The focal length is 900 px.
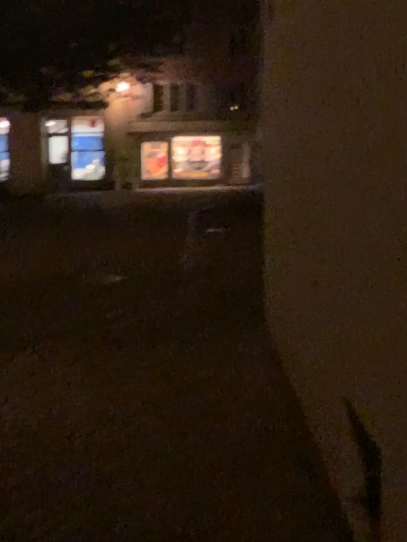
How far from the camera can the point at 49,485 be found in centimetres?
392

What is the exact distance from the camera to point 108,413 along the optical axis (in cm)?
484

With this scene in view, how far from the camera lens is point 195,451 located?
4.29 metres

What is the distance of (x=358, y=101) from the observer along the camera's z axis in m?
2.58

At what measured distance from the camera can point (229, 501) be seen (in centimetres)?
374

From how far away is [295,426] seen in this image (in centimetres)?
431

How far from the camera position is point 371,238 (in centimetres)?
249

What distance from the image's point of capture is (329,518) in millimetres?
3420

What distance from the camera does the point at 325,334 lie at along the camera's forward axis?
3219 millimetres
